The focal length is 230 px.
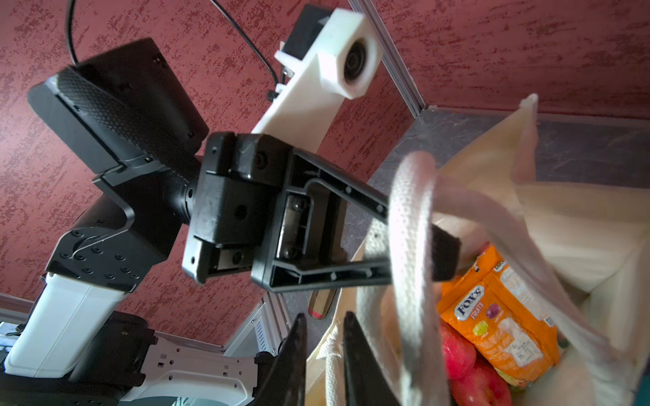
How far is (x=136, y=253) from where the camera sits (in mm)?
163

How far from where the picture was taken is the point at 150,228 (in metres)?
0.165

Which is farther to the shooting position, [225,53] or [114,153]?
[225,53]

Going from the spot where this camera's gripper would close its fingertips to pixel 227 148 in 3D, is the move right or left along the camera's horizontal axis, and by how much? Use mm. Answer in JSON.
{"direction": "left", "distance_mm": 40}

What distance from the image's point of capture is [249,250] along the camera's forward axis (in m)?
0.115

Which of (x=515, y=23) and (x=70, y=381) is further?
(x=515, y=23)

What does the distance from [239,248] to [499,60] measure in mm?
596

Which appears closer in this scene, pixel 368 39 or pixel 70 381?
pixel 368 39

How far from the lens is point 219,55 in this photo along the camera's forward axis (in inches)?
19.74

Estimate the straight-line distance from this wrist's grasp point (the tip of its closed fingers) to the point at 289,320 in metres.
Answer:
0.618

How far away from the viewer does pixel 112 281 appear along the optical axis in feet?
0.559

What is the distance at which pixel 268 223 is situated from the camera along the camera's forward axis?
0.110 metres

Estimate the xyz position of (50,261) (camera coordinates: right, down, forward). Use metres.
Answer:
(-0.184, 0.041, 0.155)

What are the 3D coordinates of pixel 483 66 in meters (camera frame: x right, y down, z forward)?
(0.350, -0.263, 0.490)

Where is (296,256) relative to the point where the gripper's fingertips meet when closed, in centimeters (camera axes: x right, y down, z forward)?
(-1.1, -2.4, 1.4)

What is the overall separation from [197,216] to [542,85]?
622mm

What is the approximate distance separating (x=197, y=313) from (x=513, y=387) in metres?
0.753

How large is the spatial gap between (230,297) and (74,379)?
0.496 m

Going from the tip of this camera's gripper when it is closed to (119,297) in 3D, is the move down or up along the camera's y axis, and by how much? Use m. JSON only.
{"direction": "down", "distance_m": 0.025}

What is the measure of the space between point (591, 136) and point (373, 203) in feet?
1.767

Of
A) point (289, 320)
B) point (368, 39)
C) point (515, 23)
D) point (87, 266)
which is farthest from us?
point (289, 320)

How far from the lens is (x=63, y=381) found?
23.7 cm

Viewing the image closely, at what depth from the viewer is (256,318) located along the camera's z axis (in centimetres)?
74.2

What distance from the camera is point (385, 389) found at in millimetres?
59

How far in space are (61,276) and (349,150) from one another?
65.3 cm

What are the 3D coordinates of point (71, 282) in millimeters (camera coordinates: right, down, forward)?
(-180, 57, 164)

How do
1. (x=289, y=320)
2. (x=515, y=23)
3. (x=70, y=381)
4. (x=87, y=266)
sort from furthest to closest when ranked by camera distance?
(x=289, y=320) → (x=515, y=23) → (x=70, y=381) → (x=87, y=266)
